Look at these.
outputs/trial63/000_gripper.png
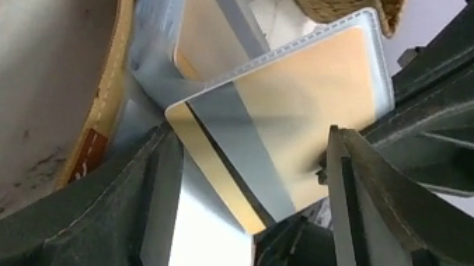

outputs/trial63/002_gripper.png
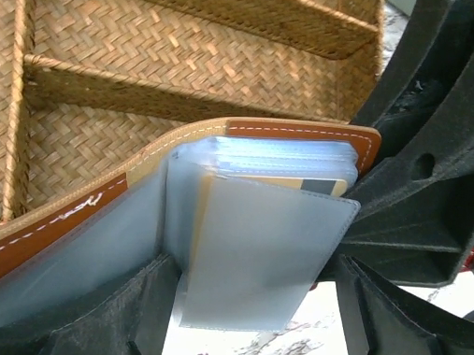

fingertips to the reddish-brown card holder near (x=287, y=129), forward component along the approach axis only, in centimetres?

2.5 cm.

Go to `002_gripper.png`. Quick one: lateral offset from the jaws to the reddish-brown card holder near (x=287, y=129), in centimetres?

Right by 1.2 cm.

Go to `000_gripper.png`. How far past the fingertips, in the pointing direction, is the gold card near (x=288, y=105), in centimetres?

1.0 cm.

